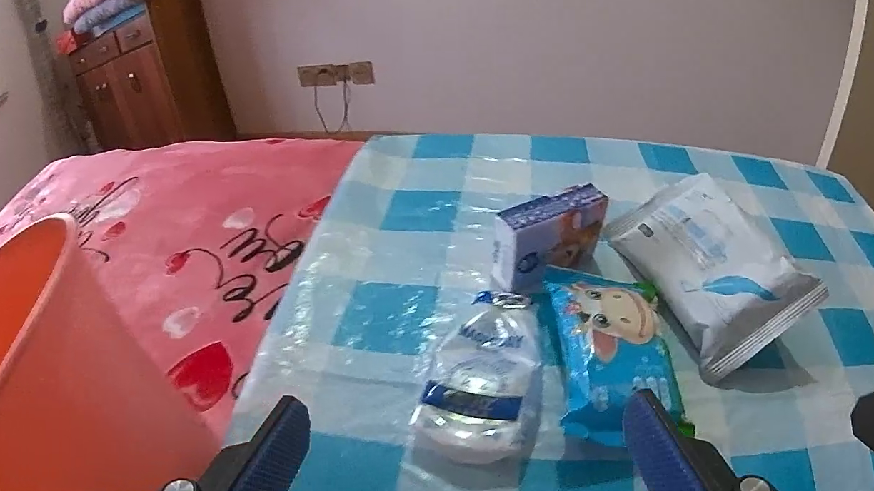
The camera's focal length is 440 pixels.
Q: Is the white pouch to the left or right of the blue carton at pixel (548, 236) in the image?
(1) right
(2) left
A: 1
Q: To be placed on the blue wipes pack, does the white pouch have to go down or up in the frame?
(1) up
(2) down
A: 2
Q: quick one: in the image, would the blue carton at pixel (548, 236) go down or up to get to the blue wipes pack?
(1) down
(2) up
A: 1
